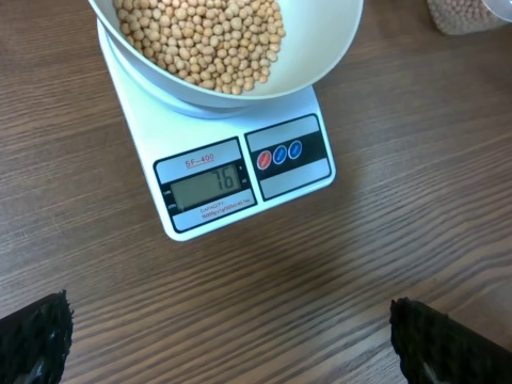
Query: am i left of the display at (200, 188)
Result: no
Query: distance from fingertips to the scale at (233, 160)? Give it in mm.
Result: 178 mm
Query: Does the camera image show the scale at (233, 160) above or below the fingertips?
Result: above
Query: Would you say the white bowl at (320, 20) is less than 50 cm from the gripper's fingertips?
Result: yes
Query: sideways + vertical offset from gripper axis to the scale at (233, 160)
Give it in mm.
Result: left: 5 mm and down: 22 mm
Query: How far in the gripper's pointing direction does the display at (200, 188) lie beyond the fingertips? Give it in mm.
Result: 161 mm
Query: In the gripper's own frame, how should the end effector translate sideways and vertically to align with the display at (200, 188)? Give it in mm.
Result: left: 29 mm and down: 38 mm
